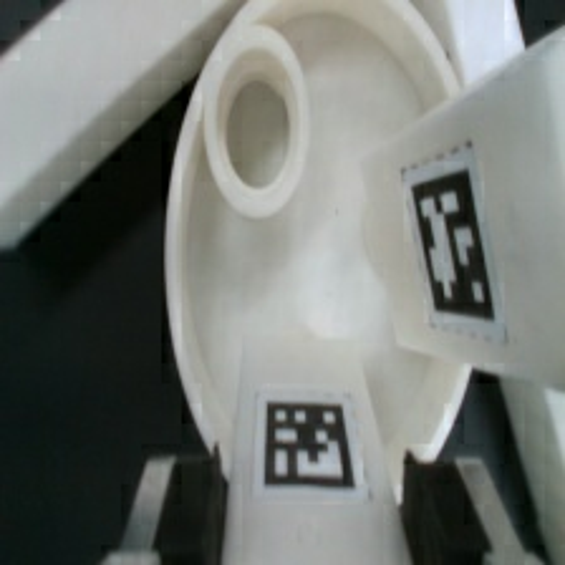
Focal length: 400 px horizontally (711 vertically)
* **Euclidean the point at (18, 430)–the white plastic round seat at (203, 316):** 8 cm
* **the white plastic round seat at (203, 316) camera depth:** 14 cm
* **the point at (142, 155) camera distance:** 15 cm
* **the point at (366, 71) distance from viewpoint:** 14 cm
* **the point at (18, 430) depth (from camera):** 15 cm
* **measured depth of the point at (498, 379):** 16 cm
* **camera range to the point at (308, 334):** 14 cm
